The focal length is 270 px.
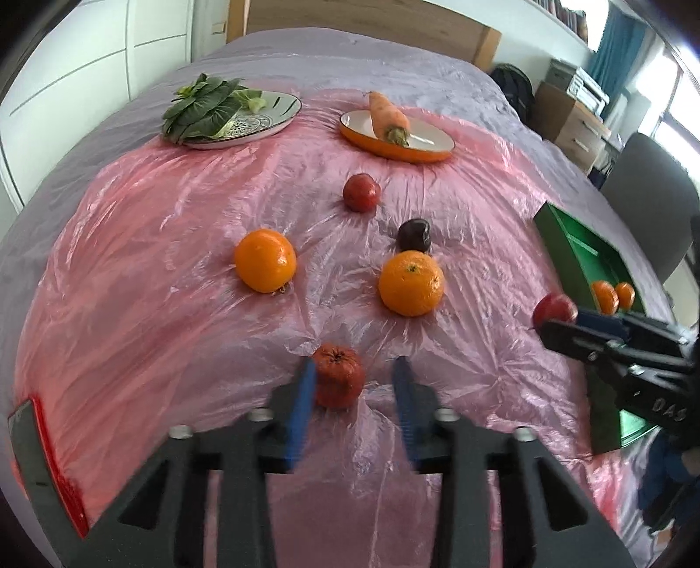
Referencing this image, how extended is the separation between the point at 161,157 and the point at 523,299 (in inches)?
15.72

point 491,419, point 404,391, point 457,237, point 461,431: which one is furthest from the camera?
point 457,237

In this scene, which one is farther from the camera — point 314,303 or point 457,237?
point 457,237

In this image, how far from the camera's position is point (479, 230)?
23.3 centimetres

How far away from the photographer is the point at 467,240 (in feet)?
0.728

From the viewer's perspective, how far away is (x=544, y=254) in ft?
0.792

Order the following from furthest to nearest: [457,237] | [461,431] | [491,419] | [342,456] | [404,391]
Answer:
1. [457,237]
2. [491,419]
3. [342,456]
4. [404,391]
5. [461,431]

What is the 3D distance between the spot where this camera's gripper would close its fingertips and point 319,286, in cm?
6.4

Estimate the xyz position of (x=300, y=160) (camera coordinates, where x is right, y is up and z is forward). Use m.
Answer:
(-0.052, 0.140, 0.250)

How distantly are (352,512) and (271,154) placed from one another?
0.302 metres

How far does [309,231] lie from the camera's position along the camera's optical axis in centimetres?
20.0

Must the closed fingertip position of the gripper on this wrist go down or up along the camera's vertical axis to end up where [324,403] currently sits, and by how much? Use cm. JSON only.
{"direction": "down", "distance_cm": 2.0}

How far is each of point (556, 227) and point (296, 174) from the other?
300mm

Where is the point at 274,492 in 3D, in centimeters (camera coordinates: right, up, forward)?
(-3.7, -9.7, 10.2)

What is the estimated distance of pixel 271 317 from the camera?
0.157 m

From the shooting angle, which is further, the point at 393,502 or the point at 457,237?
the point at 457,237

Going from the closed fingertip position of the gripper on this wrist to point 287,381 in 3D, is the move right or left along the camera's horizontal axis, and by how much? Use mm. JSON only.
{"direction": "left", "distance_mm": 34}

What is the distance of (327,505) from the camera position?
102mm

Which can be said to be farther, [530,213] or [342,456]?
[530,213]

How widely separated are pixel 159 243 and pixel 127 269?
0.032m

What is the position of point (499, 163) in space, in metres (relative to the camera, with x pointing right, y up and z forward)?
(0.237, 0.210, 0.344)

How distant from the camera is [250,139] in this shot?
0.870 ft

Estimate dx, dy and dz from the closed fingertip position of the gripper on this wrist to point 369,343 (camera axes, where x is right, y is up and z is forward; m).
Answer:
(0.011, 0.006, 0.030)

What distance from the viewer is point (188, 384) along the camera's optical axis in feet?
0.399

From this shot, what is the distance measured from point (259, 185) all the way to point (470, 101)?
2.976 ft

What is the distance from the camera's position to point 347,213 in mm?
219

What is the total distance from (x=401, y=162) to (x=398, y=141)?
0.028 meters
